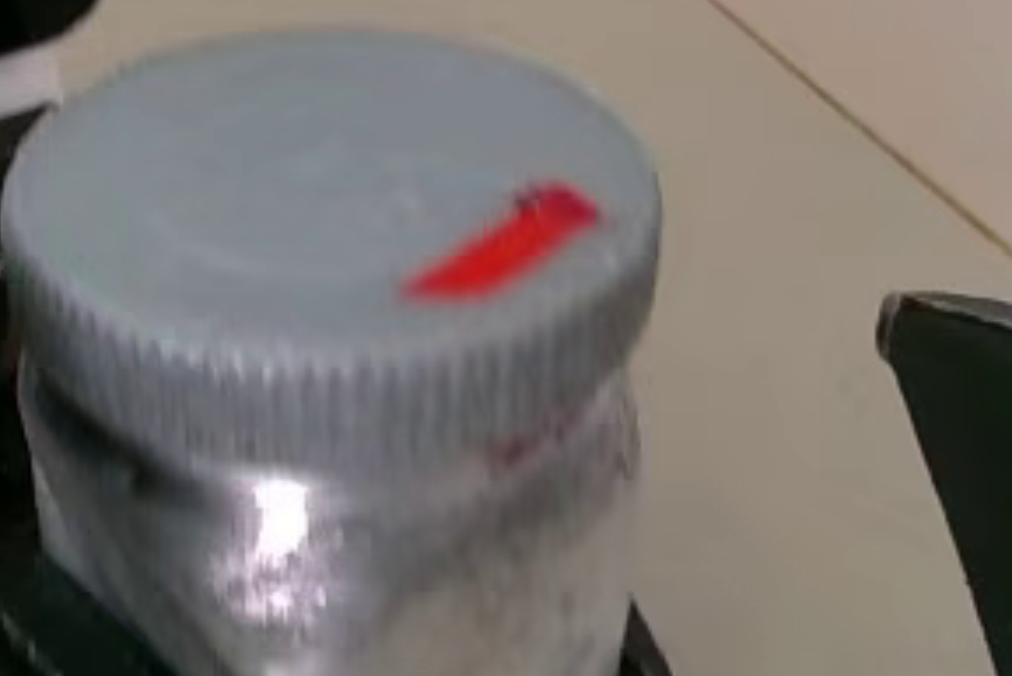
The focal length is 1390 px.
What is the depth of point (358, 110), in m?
0.10
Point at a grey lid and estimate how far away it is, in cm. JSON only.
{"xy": [236, 232], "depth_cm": 9.0}
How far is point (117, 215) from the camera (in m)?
0.09
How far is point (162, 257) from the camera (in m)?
0.09
